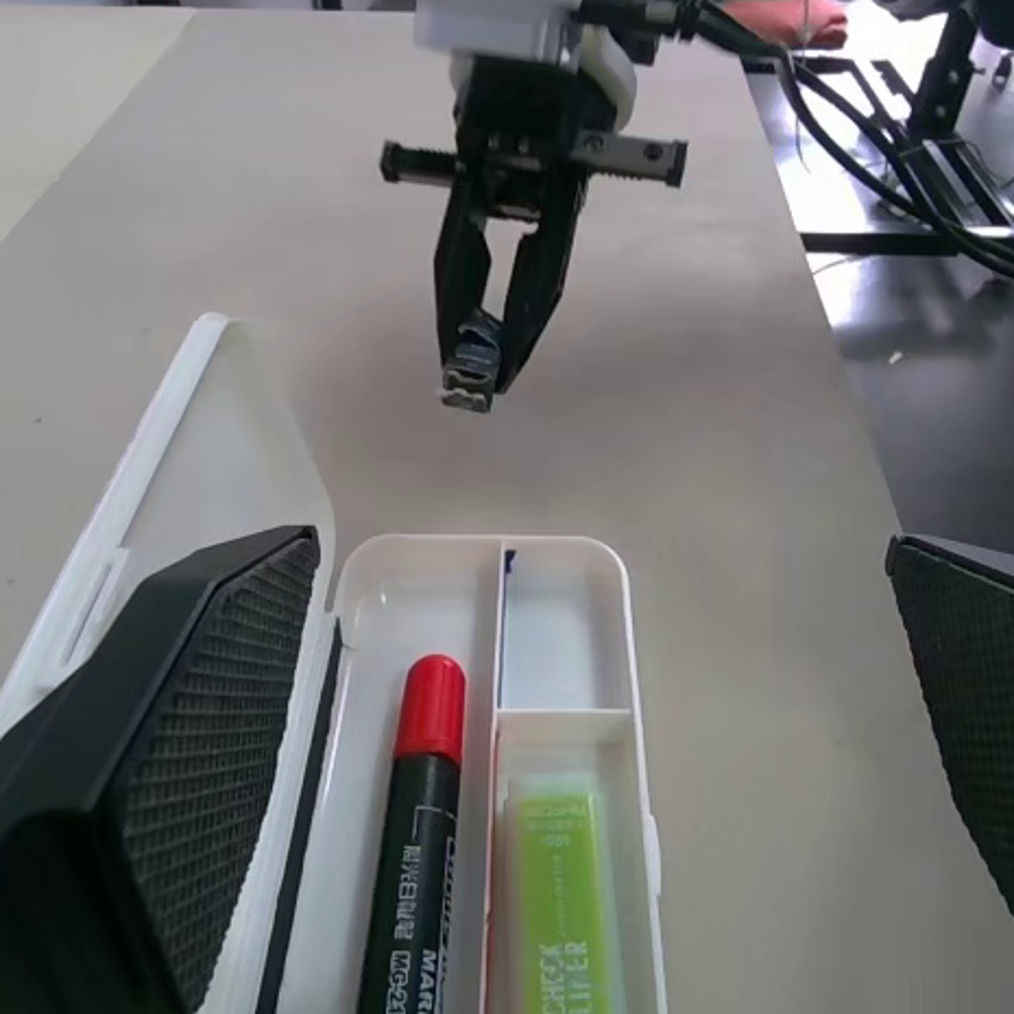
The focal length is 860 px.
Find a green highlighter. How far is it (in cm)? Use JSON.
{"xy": [563, 914], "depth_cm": 17.7}
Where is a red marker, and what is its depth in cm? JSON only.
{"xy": [408, 925], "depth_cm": 17.7}
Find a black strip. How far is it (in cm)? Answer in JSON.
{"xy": [278, 947], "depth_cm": 17.9}
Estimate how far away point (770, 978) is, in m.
0.180
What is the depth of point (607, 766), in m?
0.205
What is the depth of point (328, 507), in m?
0.248
